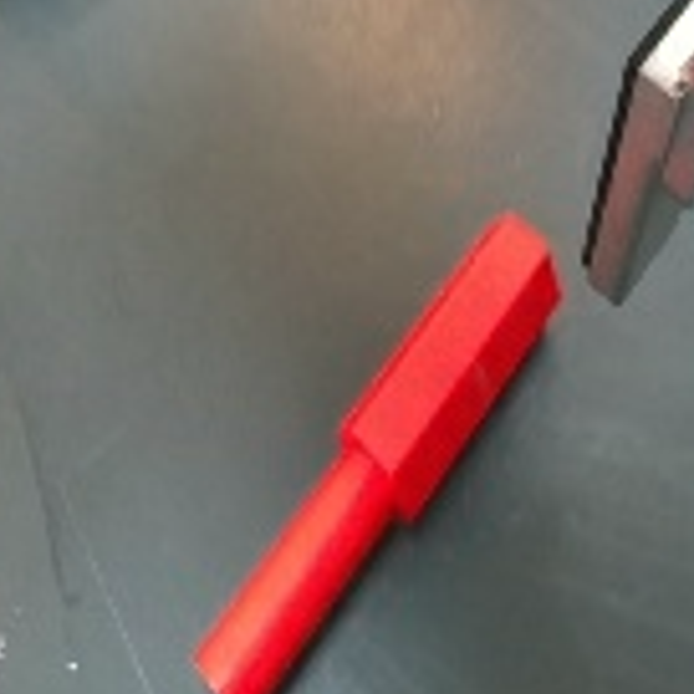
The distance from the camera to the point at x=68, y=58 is 239 millimeters.
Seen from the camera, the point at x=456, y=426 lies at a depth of 174 millimeters.
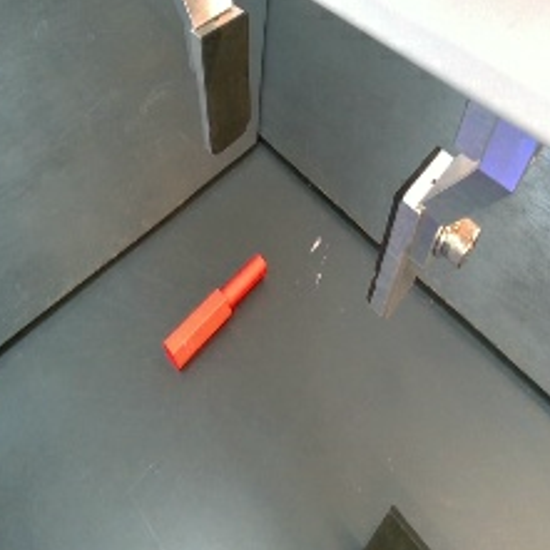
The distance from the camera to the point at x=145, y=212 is 367 millimeters.
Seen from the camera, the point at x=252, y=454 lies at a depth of 279 millimeters.
